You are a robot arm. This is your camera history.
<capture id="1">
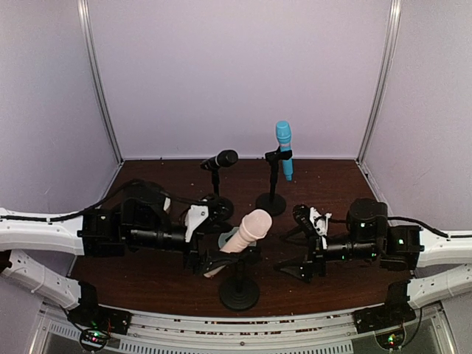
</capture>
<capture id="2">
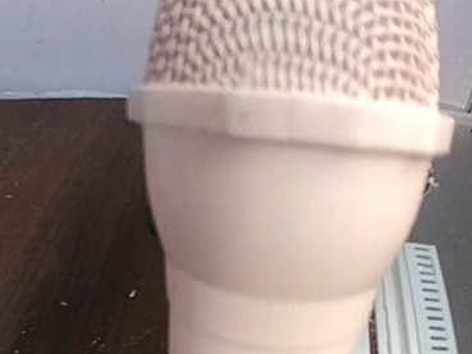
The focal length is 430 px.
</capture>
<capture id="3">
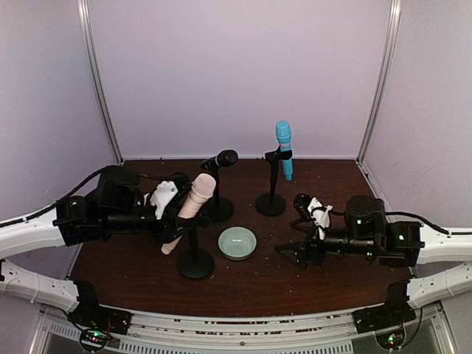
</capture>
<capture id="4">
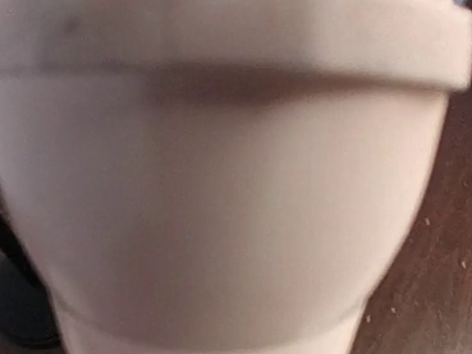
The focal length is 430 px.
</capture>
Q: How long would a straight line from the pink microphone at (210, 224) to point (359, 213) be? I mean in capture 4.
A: 1.5 centimetres.
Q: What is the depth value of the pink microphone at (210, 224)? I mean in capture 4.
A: 3.9 centimetres.
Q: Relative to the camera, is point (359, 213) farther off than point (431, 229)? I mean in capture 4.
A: No.
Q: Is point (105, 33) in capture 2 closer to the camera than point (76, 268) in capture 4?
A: No.
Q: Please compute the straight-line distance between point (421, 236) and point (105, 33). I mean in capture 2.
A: 57.3 centimetres.
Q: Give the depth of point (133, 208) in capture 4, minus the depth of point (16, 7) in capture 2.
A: -61.2 centimetres.
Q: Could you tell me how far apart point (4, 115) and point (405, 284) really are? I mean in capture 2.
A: 64.6 centimetres.
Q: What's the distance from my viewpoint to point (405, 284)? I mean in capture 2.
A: 40.5 centimetres.
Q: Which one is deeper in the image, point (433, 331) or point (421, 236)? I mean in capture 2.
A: Point (421, 236).
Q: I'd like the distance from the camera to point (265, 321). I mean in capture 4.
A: 4.3 centimetres.
